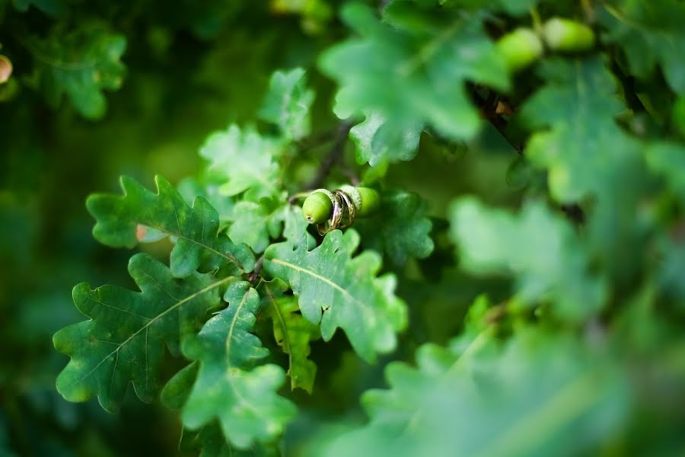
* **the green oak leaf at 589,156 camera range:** 38.6 centimeters
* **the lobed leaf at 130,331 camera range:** 45.3 centimeters
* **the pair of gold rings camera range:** 46.8 centimeters
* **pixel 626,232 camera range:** 35.2 centimeters
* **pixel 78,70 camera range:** 55.9 centimeters
